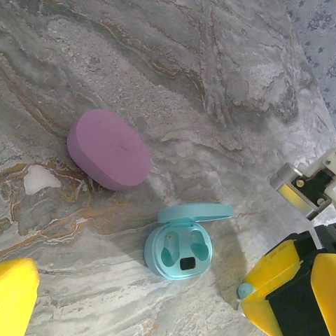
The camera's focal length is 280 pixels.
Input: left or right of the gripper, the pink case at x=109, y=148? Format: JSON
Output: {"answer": "left"}
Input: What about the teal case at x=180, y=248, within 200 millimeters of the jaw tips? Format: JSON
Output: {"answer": true}
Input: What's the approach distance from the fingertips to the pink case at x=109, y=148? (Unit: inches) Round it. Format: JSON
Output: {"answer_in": 4}
